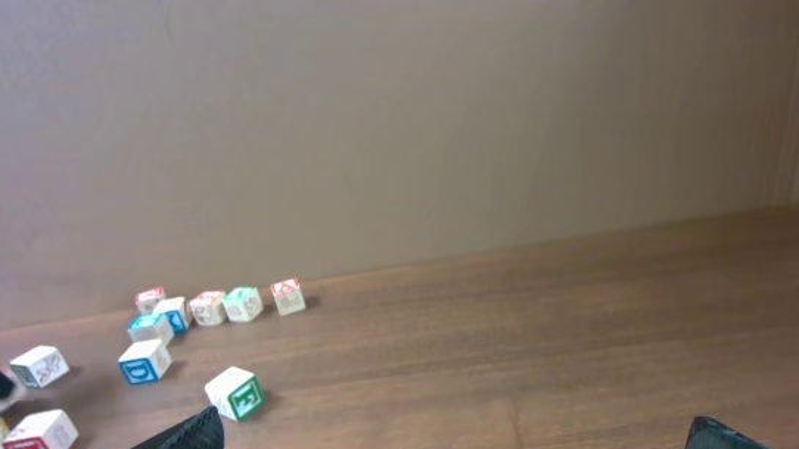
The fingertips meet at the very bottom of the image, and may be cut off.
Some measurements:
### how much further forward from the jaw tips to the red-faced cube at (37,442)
About 0.205 metres.

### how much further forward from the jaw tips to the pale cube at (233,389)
About 0.237 metres.

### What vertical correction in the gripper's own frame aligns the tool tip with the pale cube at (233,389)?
Down by 0.183 metres.

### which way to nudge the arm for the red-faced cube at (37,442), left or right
Left.

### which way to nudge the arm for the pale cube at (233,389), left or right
Left.

